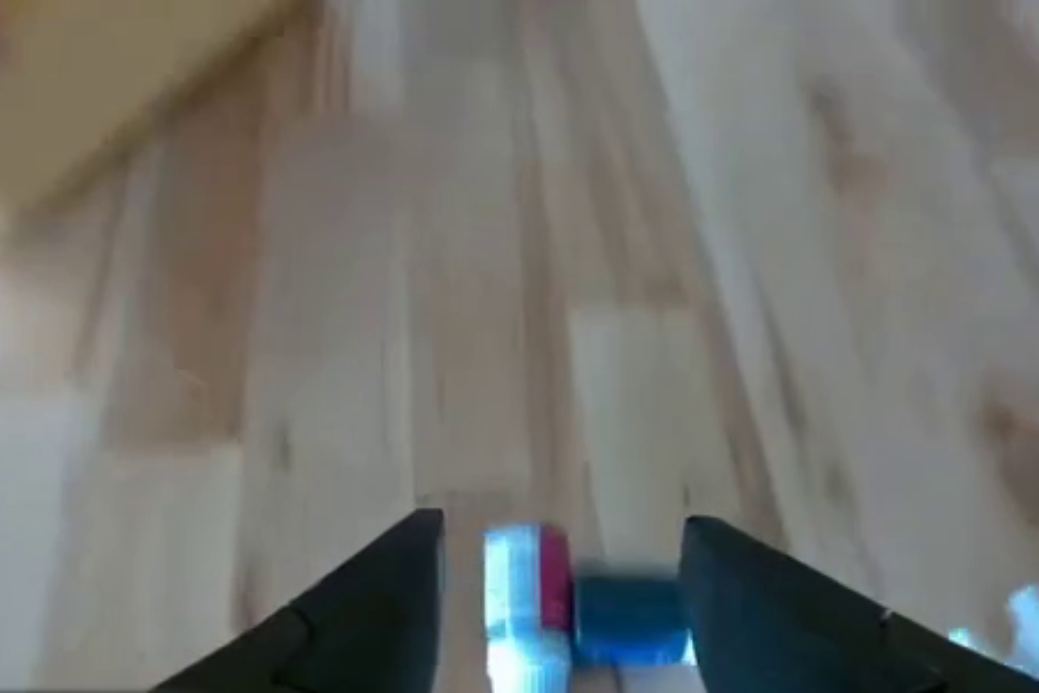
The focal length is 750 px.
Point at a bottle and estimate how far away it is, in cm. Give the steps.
Pixel: (529, 562)
Edge pixels: (488, 649), (569, 649)
Span in pixels = 569 - 488 = 81 px
Physical span ≈ 1.7 cm
Distance from the camera = focal length × physical span / span in pixels = 750 × 1.7 / 81 = 15.7 cm
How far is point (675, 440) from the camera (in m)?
0.191
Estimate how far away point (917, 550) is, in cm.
17.6
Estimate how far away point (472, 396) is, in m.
0.199
